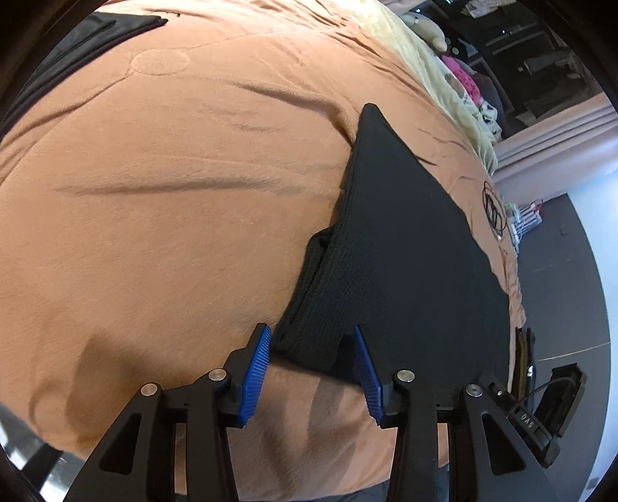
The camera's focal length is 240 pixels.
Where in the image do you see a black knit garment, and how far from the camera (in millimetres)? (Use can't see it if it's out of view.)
(406, 263), 200 millimetres
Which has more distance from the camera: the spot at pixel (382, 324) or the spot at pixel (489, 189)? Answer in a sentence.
Between the spot at pixel (489, 189) and the spot at pixel (382, 324), the more distant from the lens is the spot at pixel (489, 189).
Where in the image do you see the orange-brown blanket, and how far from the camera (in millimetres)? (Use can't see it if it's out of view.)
(174, 232), 104 millimetres
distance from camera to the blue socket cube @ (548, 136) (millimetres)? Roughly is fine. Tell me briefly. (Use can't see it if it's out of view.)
can't see it
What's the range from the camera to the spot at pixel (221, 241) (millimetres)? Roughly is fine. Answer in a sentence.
Along the camera's viewing axis, the spot at pixel (221, 241) is 117 millimetres out.
